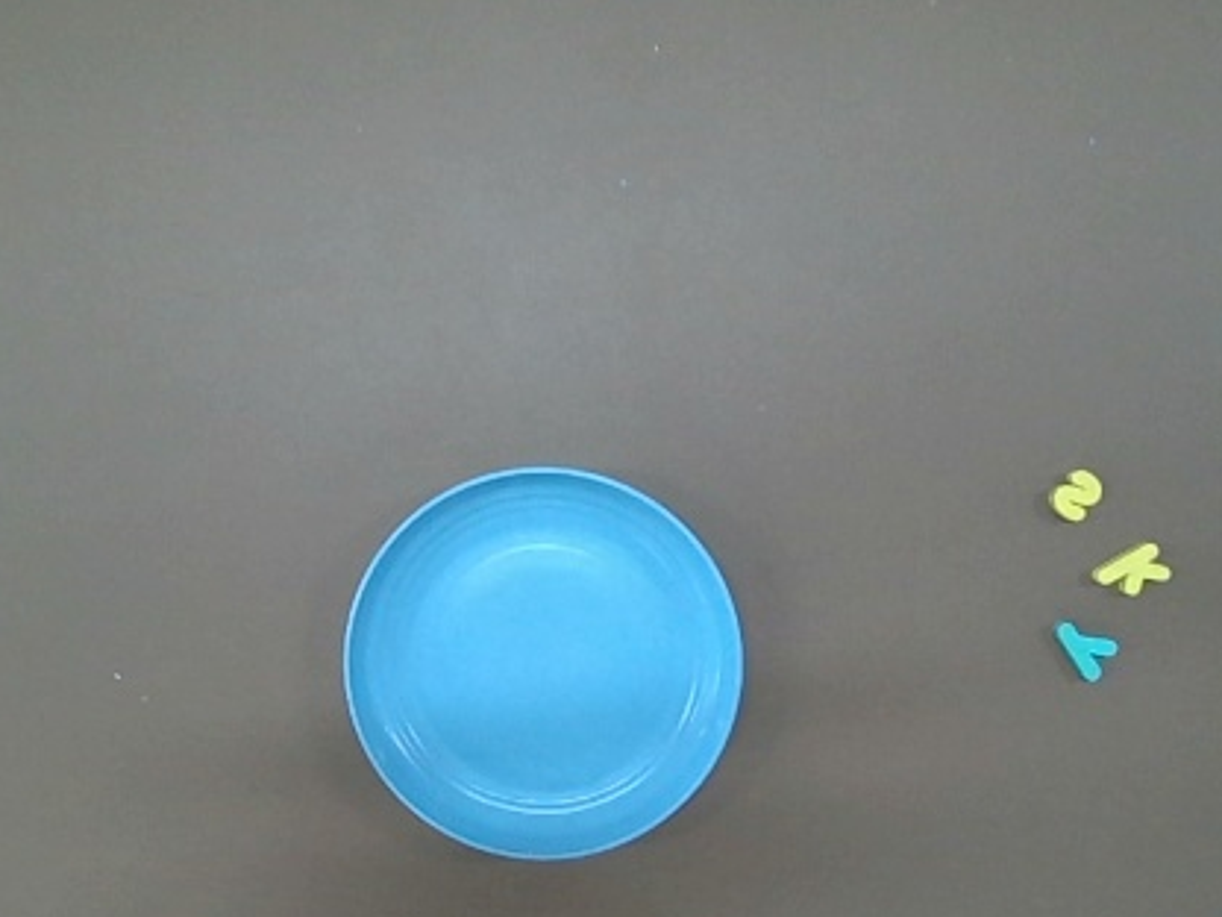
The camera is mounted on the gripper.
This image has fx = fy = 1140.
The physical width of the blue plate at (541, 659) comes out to 0.197 m.
